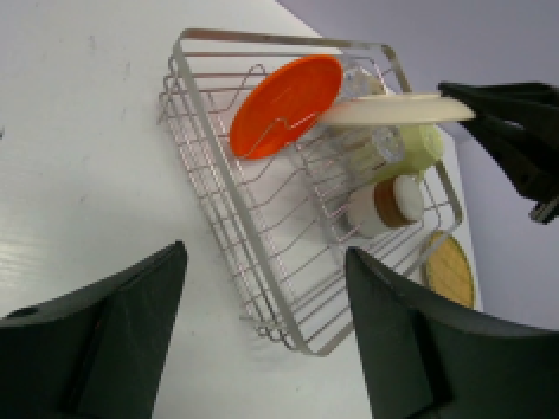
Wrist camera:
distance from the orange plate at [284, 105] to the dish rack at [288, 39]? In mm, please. around 86 mm
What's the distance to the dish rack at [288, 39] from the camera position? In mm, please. around 384 mm
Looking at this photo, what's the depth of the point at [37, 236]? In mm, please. around 276 mm
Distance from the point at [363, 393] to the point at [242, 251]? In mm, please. around 263 mm
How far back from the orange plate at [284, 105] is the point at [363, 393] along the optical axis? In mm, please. around 101 mm
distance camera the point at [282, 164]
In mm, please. around 472 mm
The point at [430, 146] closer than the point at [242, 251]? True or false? false
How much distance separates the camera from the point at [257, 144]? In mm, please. around 391 mm
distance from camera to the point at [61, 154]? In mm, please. around 303 mm
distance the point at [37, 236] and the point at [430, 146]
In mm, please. around 471 mm
